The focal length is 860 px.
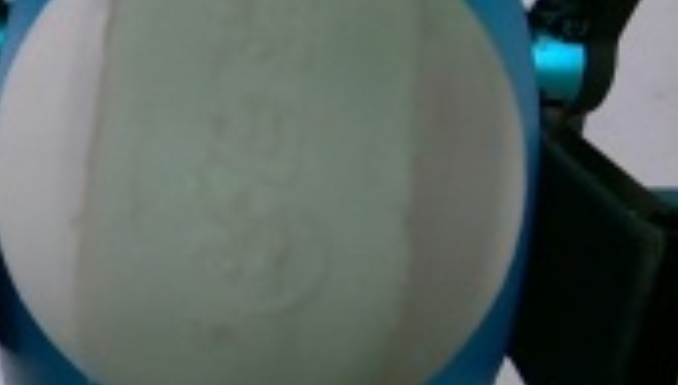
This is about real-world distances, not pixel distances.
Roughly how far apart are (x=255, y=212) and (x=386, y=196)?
0.42 inches

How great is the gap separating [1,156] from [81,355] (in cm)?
1.9

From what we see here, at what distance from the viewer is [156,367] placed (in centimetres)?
7.0

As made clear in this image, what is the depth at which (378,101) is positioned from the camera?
0.069m

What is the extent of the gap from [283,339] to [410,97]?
0.072 feet

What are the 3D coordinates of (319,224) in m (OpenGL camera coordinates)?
(-0.002, -0.002, -0.070)

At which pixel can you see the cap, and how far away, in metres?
(263, 200), 0.068 metres

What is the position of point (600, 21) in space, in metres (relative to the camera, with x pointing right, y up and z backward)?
(0.037, 0.025, -0.133)

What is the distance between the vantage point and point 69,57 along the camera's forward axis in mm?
68

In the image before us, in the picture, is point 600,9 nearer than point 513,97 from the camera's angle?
No

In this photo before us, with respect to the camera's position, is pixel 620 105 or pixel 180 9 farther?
pixel 620 105

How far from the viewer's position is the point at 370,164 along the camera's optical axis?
70 millimetres

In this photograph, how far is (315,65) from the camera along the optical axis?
0.222ft

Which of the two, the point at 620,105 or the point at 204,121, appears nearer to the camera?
the point at 204,121

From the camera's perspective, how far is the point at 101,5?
66mm

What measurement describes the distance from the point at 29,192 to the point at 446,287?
36mm

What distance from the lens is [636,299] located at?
0.082m

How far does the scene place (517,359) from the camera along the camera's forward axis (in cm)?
10.4
